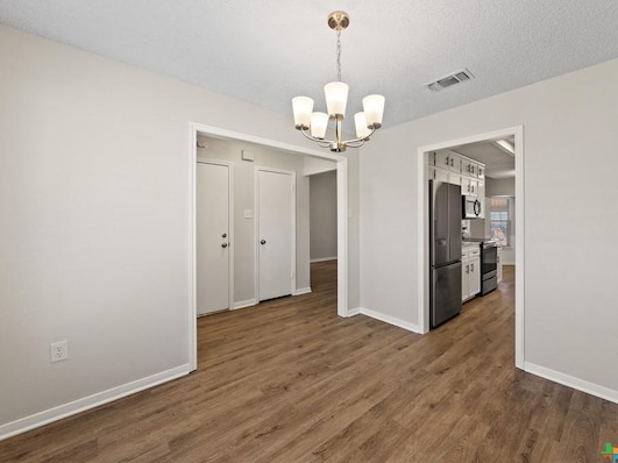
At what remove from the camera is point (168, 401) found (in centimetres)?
222

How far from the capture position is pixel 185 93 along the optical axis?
8.43ft

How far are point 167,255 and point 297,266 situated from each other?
116 inches

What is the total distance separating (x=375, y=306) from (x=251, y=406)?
2.21m

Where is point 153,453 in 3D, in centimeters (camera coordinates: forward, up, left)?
(174, -126, 87)

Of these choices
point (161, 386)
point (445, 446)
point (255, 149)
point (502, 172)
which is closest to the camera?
point (445, 446)

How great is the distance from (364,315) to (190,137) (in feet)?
9.80

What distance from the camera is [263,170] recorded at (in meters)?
4.73

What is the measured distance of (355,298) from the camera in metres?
4.02

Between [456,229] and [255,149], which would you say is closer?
[456,229]

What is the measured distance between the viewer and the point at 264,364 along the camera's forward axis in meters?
2.71

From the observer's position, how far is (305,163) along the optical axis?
549 centimetres

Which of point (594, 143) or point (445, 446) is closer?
point (445, 446)

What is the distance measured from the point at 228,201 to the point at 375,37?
3.09m

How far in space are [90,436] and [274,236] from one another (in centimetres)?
332

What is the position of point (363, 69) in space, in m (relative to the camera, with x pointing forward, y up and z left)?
(2.22, 1.25, -0.43)

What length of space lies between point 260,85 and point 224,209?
2.16 metres

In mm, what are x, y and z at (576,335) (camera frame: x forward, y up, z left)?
(2182, -825, -2132)

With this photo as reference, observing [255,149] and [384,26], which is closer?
[384,26]

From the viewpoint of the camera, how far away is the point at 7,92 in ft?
6.27

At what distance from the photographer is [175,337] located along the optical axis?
256cm

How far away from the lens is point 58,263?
2.07 meters

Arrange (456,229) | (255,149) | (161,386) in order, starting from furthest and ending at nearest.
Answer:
(255,149) → (456,229) → (161,386)
